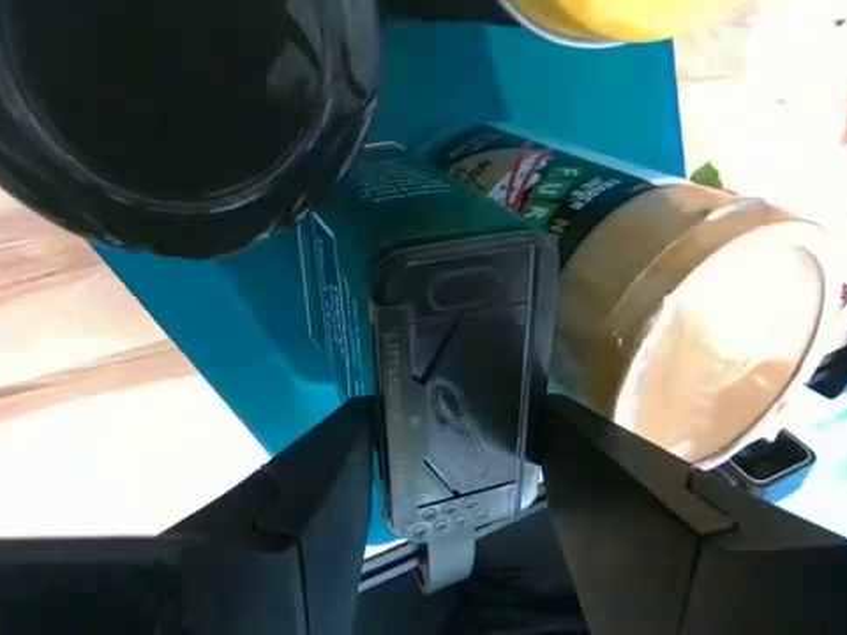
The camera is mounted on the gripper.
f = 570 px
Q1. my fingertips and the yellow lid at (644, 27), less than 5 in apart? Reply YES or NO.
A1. YES

